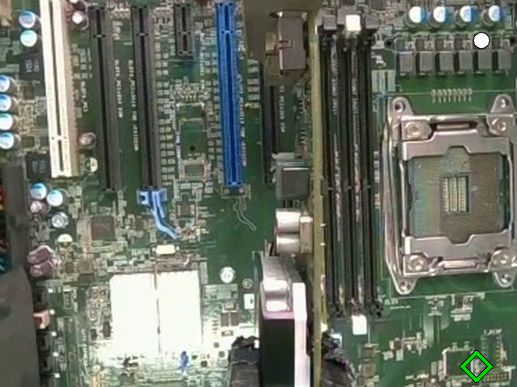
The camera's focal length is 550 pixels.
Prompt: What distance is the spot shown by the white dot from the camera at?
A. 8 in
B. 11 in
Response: B.

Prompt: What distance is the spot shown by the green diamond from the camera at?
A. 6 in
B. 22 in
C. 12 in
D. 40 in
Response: C.

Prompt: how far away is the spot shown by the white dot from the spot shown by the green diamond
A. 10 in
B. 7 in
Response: B.

